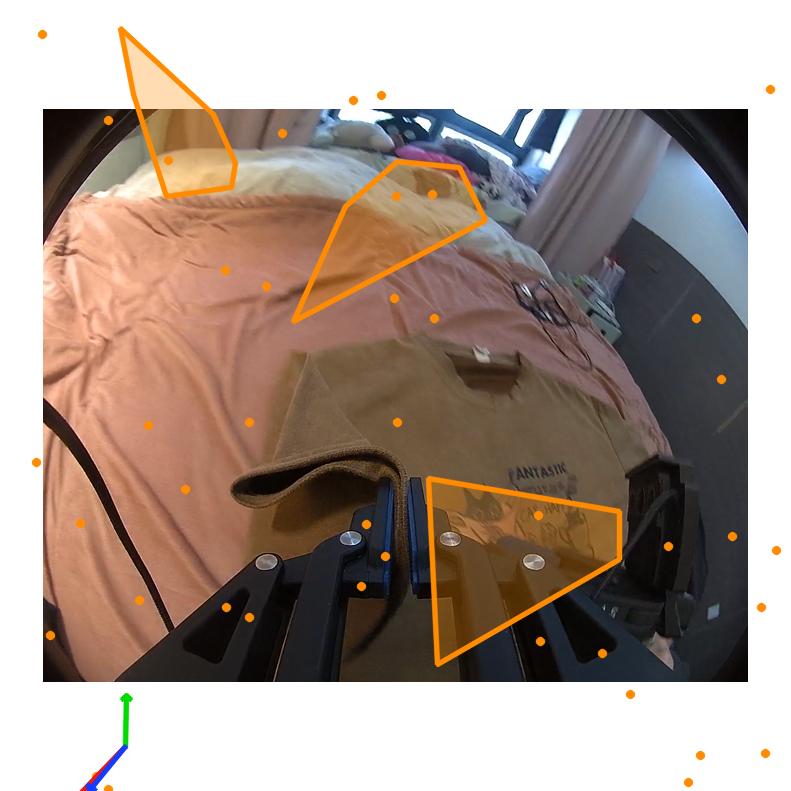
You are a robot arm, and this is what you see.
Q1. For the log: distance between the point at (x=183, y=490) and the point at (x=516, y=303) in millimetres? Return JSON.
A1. {"result_mm": 662}

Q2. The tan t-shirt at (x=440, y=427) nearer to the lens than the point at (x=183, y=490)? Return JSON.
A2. {"result": false}

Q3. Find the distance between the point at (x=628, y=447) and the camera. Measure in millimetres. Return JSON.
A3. {"result_mm": 385}

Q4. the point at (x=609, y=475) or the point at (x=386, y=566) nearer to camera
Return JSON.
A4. {"result": "point at (x=386, y=566)"}

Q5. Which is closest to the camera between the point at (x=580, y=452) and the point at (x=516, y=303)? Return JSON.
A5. {"result": "point at (x=580, y=452)"}

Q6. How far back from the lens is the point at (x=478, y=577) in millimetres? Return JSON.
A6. {"result_mm": 59}

